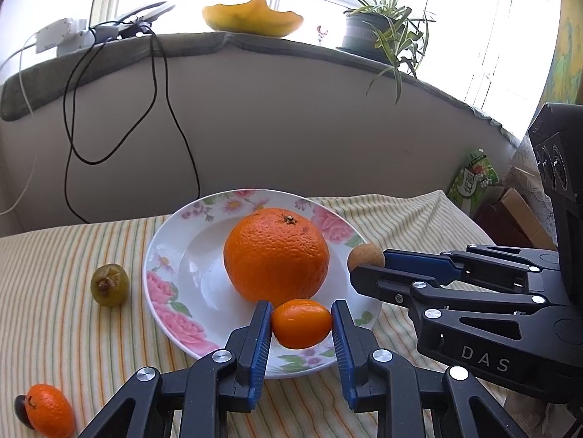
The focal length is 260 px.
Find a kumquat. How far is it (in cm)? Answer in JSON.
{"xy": [302, 324], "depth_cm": 10.5}
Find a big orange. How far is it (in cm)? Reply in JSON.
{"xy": [277, 255], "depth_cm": 15.1}
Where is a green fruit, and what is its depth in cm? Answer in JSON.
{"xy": [110, 284], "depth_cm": 14.0}
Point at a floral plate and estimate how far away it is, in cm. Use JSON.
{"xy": [170, 294], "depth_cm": 15.1}
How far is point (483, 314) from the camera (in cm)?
7.7
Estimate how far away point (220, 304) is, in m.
0.174
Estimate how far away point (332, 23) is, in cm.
83.1
